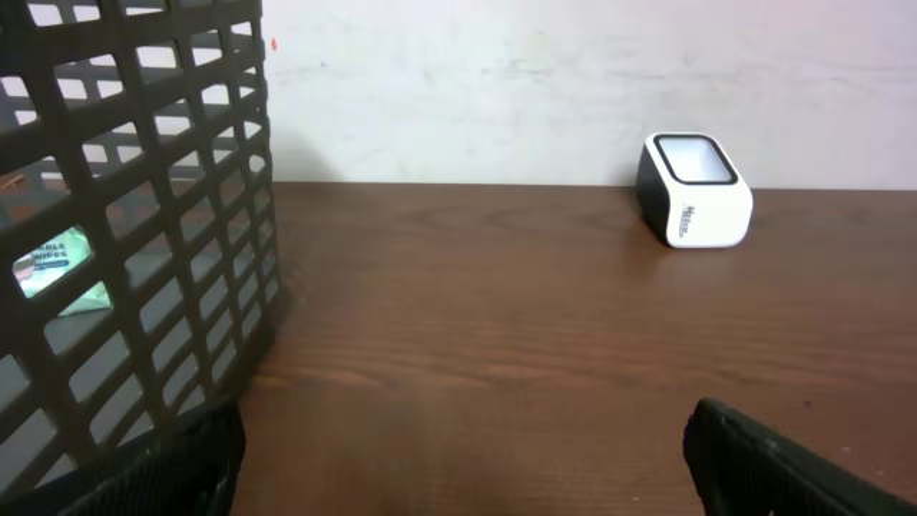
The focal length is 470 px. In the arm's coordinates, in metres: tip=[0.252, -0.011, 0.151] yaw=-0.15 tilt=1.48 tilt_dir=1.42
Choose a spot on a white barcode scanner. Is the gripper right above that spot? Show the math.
White barcode scanner: pixel (692, 188)
Spot straight below the gripper: below the picture
Gap right in the picture: about 0.227 m
Gap up in the picture: about 0.360 m
Picture right, in the arm's axes = (cos(yaw), sin(yaw)) = (cos(-0.15), sin(-0.15)) = (0.989, -0.149)
Picture up, in the arm's axes = (-sin(yaw), cos(yaw)) = (0.149, 0.989)
Move = gap right * picture right + gap up * picture up = 0.227 * (0.989, -0.149) + 0.360 * (0.149, 0.989) = (0.278, 0.322) m
New position = tip + move = (0.252, -0.011) + (0.278, 0.322) = (0.530, 0.311) m
Length of the move = sqrt(0.278^2 + 0.322^2) = 0.425 m
Lined up (within 0.02 m)? 0.425 >= 0.02, so no
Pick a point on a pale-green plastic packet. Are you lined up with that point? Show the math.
Pale-green plastic packet: pixel (65, 251)
Spot straight below the gripper: below the picture
Gap right in the picture: about -0.278 m
Gap up in the picture: about 0.216 m
Picture right, in the arm's axes = (cos(yaw), sin(yaw)) = (cos(-0.15), sin(-0.15)) = (0.989, -0.149)
Picture up, in the arm's axes = (-sin(yaw), cos(yaw)) = (0.149, 0.989)
Move = gap right * picture right + gap up * picture up = -0.278 * (0.989, -0.149) + 0.216 * (0.149, 0.989) = (-0.243, 0.255) m
New position = tip + move = (0.252, -0.011) + (-0.243, 0.255) = (0.009, 0.244) m
Length of the move = sqrt((-0.243)^2 + 0.255^2) = 0.352 m
Lined up (within 0.02 m)? 0.352 >= 0.02, so no
